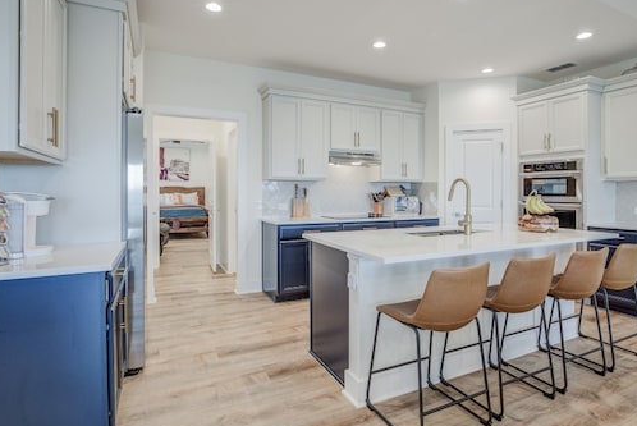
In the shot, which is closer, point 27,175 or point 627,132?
point 27,175

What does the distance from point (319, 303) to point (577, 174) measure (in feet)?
10.7

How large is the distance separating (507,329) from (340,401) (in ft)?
4.46

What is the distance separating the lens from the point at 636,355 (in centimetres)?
280

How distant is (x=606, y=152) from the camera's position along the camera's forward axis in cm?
399

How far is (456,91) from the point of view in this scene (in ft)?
16.3

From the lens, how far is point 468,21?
126 inches

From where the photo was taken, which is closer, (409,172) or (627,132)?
(627,132)

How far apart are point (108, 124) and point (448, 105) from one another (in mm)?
4104

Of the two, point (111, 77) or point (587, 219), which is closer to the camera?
point (111, 77)

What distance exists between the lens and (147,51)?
4061 mm

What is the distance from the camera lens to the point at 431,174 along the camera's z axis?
5191 mm

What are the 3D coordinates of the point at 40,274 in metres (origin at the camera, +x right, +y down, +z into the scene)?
(-1.09, 0.24, 1.57)

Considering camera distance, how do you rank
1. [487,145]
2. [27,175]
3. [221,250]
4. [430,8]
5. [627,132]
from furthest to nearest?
1. [221,250]
2. [487,145]
3. [627,132]
4. [430,8]
5. [27,175]

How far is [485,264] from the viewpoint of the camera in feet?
6.21

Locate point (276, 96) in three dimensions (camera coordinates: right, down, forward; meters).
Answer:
(-0.47, -1.34, 4.39)

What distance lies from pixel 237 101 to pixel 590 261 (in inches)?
148

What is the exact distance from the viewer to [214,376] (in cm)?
261

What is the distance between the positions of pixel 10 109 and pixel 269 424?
6.24 ft

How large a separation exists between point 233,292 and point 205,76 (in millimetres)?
2521

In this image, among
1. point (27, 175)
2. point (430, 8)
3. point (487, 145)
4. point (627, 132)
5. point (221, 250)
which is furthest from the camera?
point (221, 250)

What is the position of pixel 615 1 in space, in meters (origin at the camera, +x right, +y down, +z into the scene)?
(2.34, -1.66, 2.85)

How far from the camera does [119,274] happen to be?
6.86 feet
